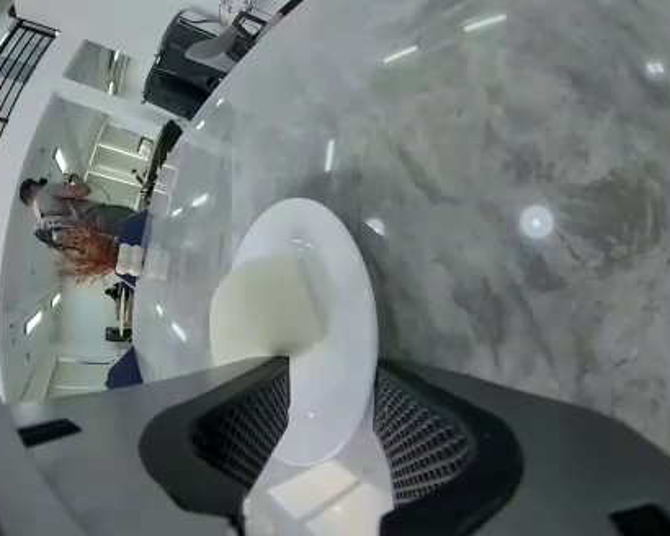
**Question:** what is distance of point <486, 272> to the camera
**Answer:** 0.087 m.

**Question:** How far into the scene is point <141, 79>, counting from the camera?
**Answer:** 4.129 m.

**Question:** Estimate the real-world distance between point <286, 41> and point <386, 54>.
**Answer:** 0.190 m.

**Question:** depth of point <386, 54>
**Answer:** 0.126 m.

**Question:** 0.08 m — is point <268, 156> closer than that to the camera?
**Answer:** No.

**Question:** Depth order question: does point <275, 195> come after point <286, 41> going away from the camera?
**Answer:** No.

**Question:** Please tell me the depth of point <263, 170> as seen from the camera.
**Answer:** 0.205 m.

